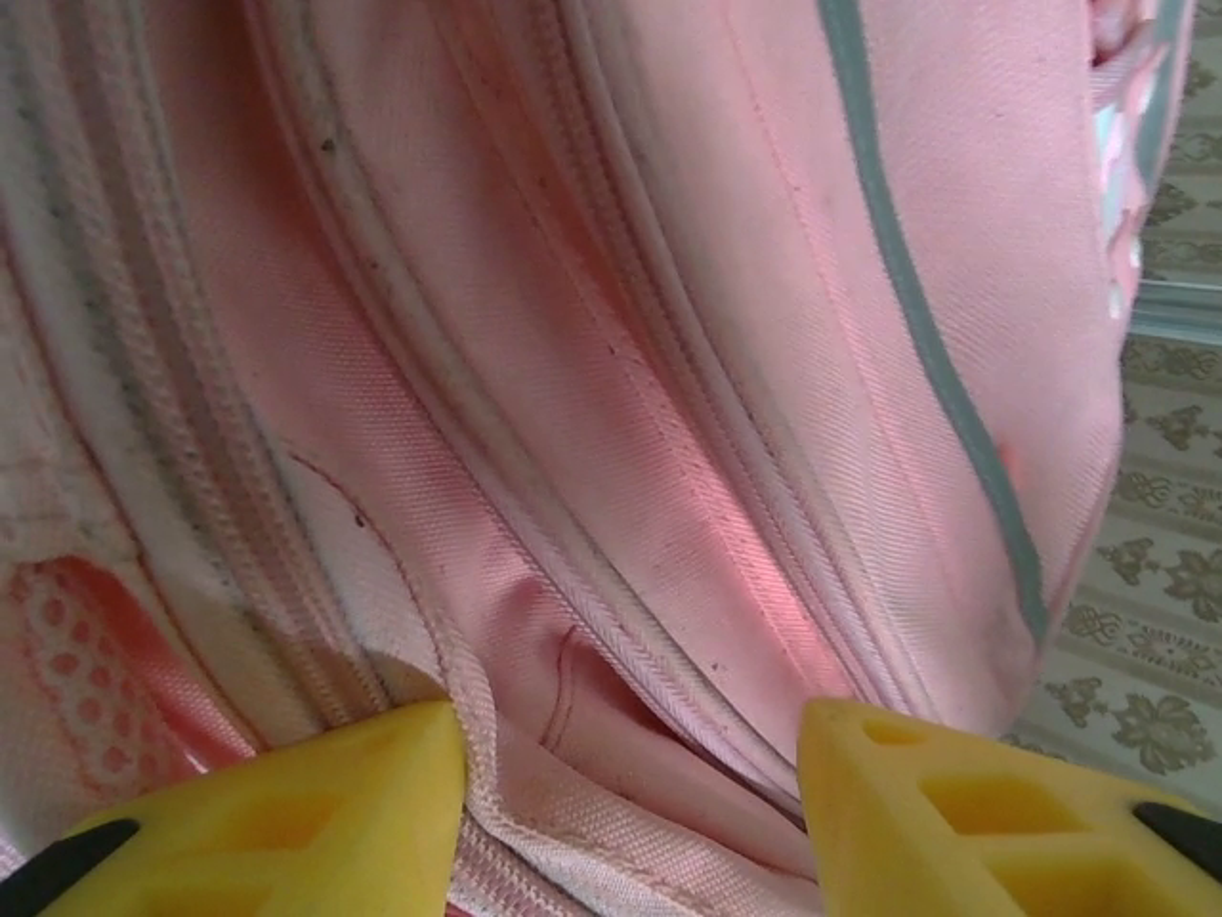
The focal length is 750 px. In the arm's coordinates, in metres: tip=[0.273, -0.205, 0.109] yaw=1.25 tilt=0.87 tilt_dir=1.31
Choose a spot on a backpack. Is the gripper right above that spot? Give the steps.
Backpack: at (617, 377)
Going straight down, the gripper lands at: (543, 679)
Error right in the image ≈ 0.021 m
Error up in the image ≈ 0.038 m
Image right, in the arm's axes = (cos(yaw), sin(yaw)) = (cos(1.25), sin(1.25)) = (0.315, 0.949)
Image up, in the arm's axes = (-sin(yaw), cos(yaw)) = (-0.949, 0.315)
Move = error right · image right + error up · image up = 0.021 · (0.315, 0.949) + 0.038 · (-0.949, 0.315) = (-0.029, 0.032) m
Goal = tip + move = (0.273, -0.205) + (-0.029, 0.032) = (0.244, -0.173) m
Length of the move = √((-0.029)² + 0.032²) = 0.043 m
Lined up (within 0.02 m)? 0.043 ≥ 0.02, so no
